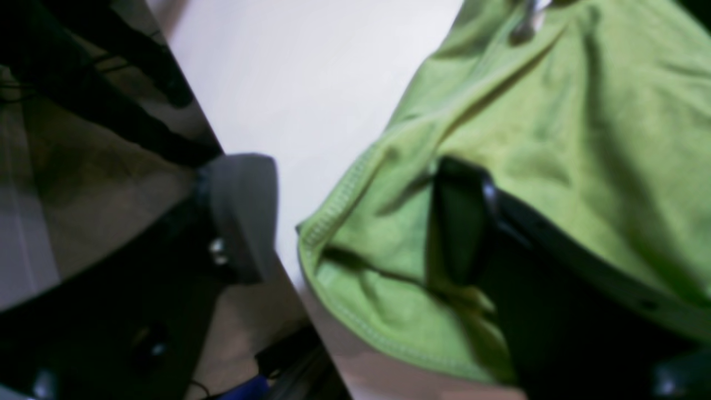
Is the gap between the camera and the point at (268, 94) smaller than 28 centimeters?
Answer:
yep
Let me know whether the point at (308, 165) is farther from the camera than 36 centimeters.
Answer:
nope
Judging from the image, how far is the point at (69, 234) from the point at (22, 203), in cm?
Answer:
I get 24.7 centimeters.
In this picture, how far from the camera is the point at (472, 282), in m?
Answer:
Roughly 0.086 meters from the viewpoint.
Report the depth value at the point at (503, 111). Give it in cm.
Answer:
The depth is 11.5 centimeters.
